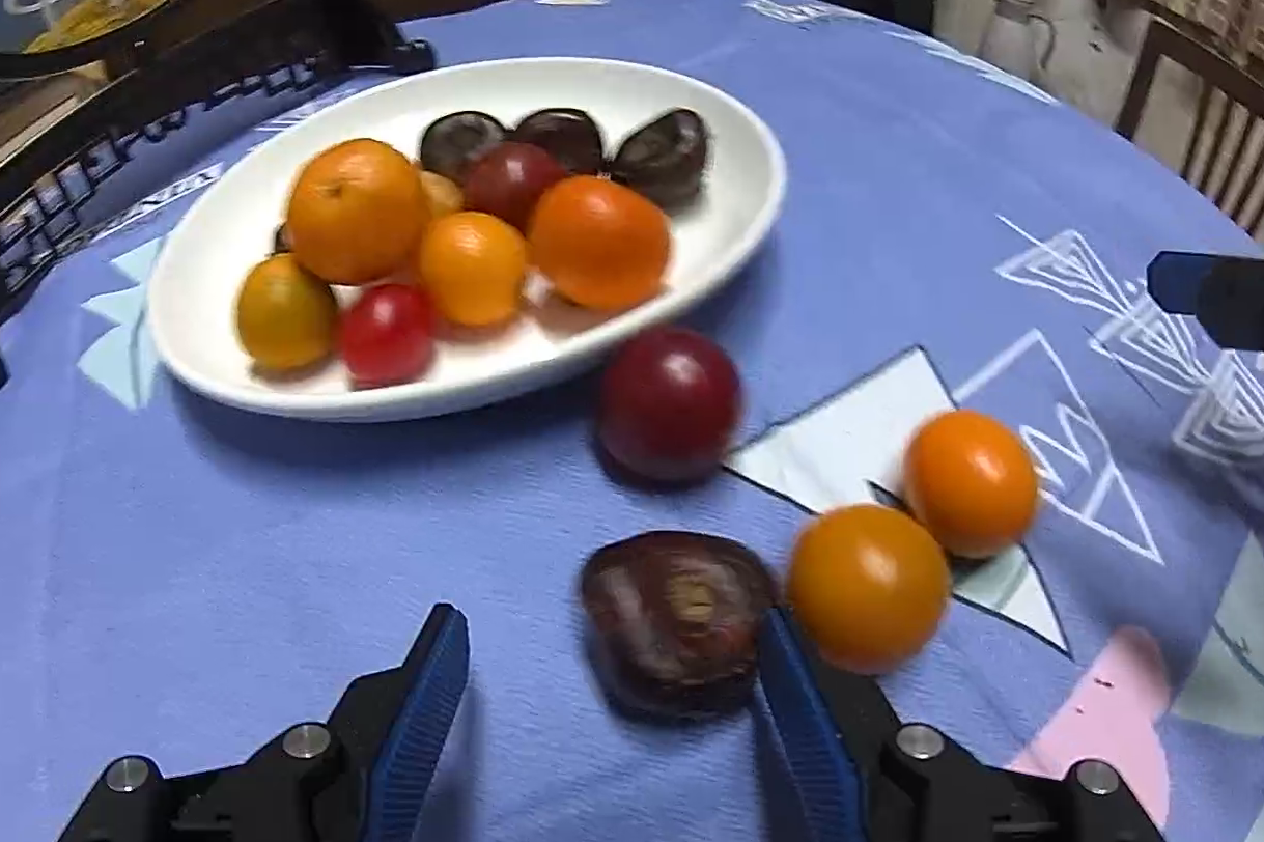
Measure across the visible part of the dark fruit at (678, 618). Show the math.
True size ~ 4.0 cm
Edges: (670, 531), (689, 720)
Apparent size = sqrt((689 - 670)**2 + (720 - 531)**2) = 190 px
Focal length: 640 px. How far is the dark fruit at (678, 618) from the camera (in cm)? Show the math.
Distance = focal length * true size / apparent size = 640 * 4.0 / 190 = 13.5 cm
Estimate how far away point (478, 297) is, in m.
0.18
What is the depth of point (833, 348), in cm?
20.1
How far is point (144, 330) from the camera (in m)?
0.23
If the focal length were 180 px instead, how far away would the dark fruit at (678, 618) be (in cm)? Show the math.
Distance = focal length * true size / apparent size = 180 * 4.0 / 190 = 3.8 cm
